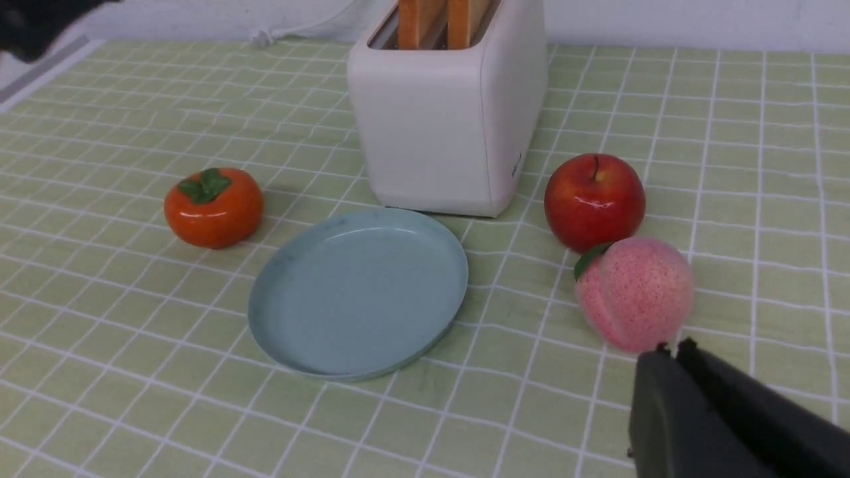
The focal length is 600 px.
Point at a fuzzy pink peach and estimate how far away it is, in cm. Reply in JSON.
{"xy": [635, 281], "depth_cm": 40.5}
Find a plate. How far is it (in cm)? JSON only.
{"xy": [358, 293], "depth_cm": 52.6}
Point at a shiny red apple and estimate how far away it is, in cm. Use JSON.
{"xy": [594, 200], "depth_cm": 47.2}
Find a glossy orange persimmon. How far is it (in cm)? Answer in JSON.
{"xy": [214, 201], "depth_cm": 56.7}
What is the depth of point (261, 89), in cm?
83.0
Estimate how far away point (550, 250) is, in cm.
52.6
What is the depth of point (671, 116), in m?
0.642
